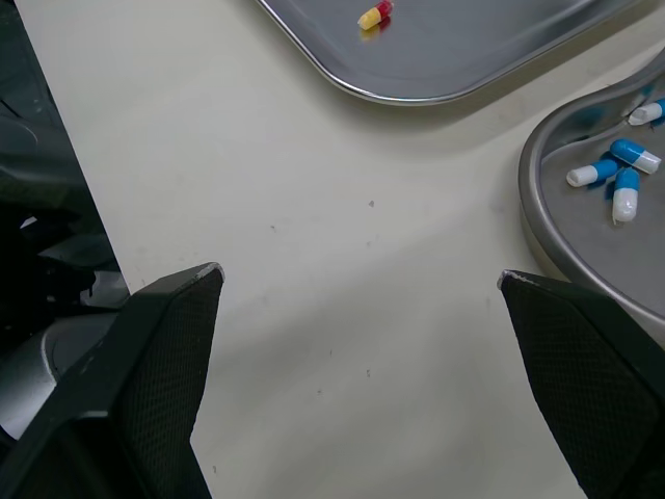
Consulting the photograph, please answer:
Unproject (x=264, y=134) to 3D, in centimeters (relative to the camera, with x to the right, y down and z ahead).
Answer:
(-3.2, -5.4, 18.7)

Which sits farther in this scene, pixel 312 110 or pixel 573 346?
pixel 312 110

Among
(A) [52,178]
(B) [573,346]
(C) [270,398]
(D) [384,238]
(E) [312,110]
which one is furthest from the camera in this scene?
(A) [52,178]

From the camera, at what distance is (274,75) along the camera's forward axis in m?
0.204

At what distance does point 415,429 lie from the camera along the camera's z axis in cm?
12.5

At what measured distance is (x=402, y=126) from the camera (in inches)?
7.14

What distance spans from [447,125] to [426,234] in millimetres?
55

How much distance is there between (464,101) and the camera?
18.2 cm

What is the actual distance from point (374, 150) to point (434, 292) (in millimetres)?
69

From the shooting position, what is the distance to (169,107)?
0.655 ft

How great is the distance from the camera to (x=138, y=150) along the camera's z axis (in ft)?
0.622

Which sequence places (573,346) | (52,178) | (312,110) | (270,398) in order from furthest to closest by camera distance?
(52,178) > (312,110) > (270,398) > (573,346)

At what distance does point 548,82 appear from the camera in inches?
7.23

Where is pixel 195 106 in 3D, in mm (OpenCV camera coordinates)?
(-68, -71, 199)

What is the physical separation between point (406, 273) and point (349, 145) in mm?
66

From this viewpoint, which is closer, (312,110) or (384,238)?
(384,238)

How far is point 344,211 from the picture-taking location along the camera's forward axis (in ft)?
0.545

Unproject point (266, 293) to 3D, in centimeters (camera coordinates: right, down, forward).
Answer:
(-2.5, 1.6, 15.3)

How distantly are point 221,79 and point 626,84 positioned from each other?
183 millimetres

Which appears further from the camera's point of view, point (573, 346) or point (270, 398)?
point (270, 398)

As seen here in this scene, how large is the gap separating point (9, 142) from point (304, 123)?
0.332 m

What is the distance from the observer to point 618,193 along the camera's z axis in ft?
0.505

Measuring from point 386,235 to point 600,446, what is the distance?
0.104 m
